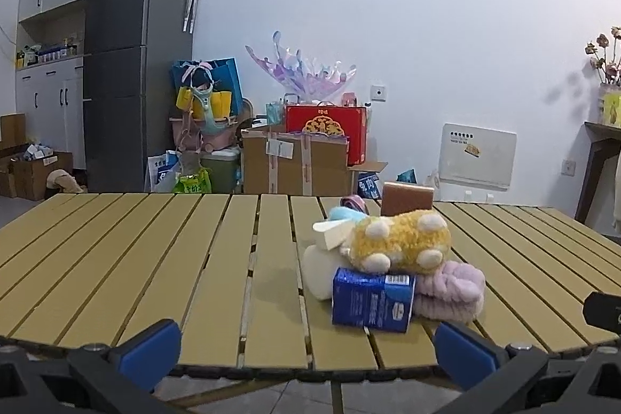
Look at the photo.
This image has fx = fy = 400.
Prompt: dist the yellow plush toy at pixel (407, 242) to the lilac fleece cloth at pixel (452, 293)?
Response: approx 7.7 cm

Prompt: Looking at the yellow plush toy at pixel (407, 242), how wide is it?
Response: I'd put it at 5.1 cm.

Prompt: how long the yellow plush toy at pixel (407, 242) is?
Response: Probably 9.5 cm.

